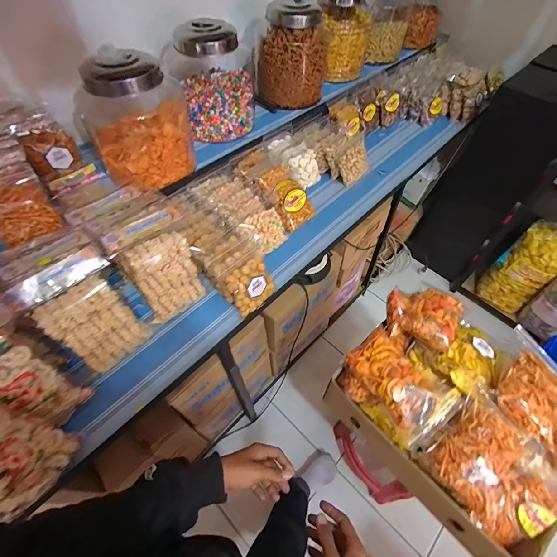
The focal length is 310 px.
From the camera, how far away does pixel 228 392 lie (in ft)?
3.589

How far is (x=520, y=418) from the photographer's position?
0.622 m

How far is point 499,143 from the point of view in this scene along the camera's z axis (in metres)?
1.375

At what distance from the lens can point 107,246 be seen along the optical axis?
65.3 centimetres

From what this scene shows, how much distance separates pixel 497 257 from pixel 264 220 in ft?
4.426

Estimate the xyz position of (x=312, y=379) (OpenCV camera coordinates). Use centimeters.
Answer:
(20.9, 61.3, 187.9)

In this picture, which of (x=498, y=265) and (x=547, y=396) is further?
(x=498, y=265)

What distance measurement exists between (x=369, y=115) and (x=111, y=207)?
3.617 feet

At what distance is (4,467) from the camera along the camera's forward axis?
18.63 inches

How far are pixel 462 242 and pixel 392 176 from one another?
809 mm

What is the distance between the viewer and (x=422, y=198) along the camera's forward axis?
1667 millimetres

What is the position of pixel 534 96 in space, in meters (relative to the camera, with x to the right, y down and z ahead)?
(0.995, -0.708, 1.189)

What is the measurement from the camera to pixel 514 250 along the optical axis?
1.492m

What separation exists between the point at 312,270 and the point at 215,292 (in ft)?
1.117

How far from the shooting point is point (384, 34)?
1415 mm

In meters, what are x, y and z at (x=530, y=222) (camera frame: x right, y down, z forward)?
(1.158, -0.257, 1.407)

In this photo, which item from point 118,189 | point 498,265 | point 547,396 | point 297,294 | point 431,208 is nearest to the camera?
point 547,396

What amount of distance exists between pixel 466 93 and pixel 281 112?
843 mm

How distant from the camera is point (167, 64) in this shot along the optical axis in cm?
101.0

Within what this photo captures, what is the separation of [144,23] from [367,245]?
3.670ft

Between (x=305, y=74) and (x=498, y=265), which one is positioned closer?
(x=305, y=74)

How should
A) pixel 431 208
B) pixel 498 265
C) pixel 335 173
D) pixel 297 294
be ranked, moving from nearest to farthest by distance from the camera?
pixel 297 294
pixel 335 173
pixel 498 265
pixel 431 208
